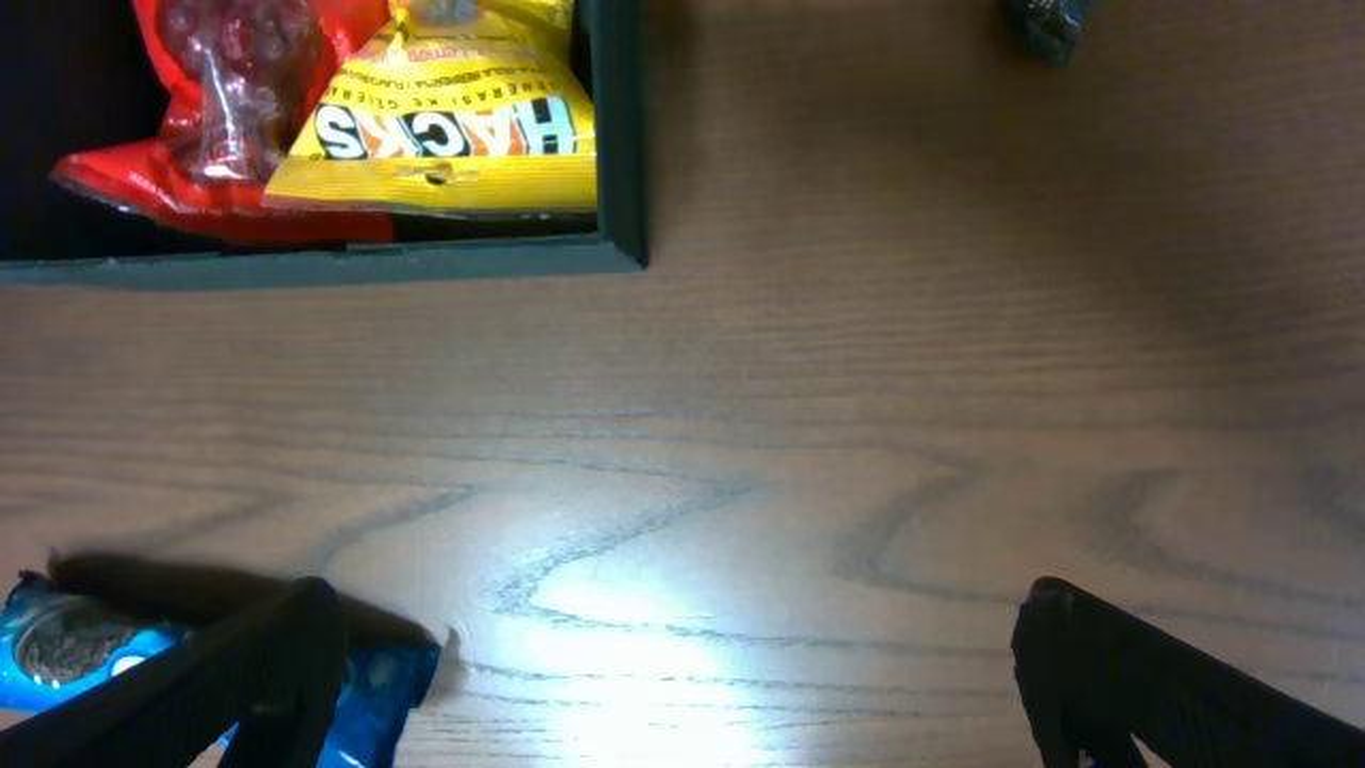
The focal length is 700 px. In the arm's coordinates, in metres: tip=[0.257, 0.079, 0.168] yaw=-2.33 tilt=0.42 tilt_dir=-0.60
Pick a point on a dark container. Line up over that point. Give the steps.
Dark container: pixel (88, 97)
Spot straight below the gripper: (710, 461)
Error right in the image ≈ -0.221 m
Error up in the image ≈ 0.133 m
Image right, in the arm's axes = (cos(yaw), sin(yaw)) = (cos(-2.33), sin(-2.33)) = (-0.688, -0.725)
Image up, in the arm's axes = (-sin(yaw), cos(yaw)) = (0.725, -0.688)
Move = error right × image right + error up × image up = -0.221 × (-0.688, -0.725) + 0.133 × (0.725, -0.688) = (0.248, 0.069) m
New position = tip + move = (0.257, 0.079) + (0.248, 0.069) = (0.505, 0.148) m
Distance to move = √(0.248² + 0.069²) = 0.257 m
Lined up before moving (within 0.02 m)? 0.257 ≥ 0.02, so no
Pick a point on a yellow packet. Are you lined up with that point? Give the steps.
Yellow packet: pixel (453, 124)
Spot straight below the gripper: (710, 461)
Error right in the image ≈ -0.082 m
Error up in the image ≈ 0.115 m
Image right, in the arm's axes = (cos(yaw), sin(yaw)) = (cos(-2.33), sin(-2.33)) = (-0.688, -0.725)
Image up, in the arm's axes = (-sin(yaw), cos(yaw)) = (0.725, -0.688)
Move = error right × image right + error up × image up = -0.082 × (-0.688, -0.725) + 0.115 × (0.725, -0.688) = (0.140, -0.020) m
New position = tip + move = (0.257, 0.079) + (0.140, -0.020) = (0.397, 0.059) m
Distance to move = √(0.140² + (-0.020)²) = 0.141 m
Lined up (within 0.02 m)? 0.141 ≥ 0.02, so no
